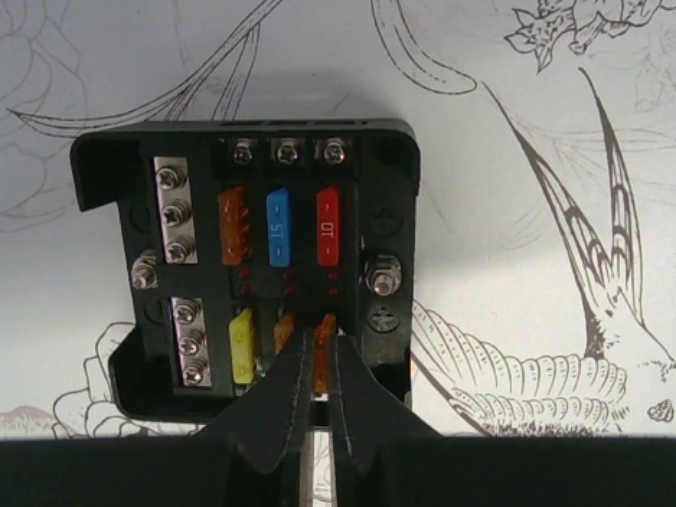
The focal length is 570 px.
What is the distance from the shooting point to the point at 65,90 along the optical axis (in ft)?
0.56

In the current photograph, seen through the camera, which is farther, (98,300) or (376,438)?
(98,300)

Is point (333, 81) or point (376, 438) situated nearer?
point (376, 438)

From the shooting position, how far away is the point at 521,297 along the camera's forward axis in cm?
17.7

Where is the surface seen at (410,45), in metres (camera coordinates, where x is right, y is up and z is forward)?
(0.020, 0.057, 0.157)

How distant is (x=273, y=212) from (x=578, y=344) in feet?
0.36

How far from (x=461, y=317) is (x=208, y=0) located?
0.12 m

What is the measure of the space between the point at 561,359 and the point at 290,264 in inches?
3.80

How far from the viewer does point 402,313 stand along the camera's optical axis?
0.16 m

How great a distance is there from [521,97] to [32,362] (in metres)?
0.19

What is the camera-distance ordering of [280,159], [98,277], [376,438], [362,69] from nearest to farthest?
1. [376,438]
2. [280,159]
3. [362,69]
4. [98,277]

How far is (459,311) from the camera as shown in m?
0.18

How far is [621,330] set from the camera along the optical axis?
177mm

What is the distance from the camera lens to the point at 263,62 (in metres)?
0.16

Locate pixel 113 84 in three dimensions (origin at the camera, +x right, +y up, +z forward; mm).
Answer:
(-67, 51, 169)

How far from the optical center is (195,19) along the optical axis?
0.528ft

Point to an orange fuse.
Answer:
(326, 334)

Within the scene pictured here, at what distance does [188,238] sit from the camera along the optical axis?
15.2cm

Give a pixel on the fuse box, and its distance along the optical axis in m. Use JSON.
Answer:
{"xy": [251, 268], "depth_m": 0.152}
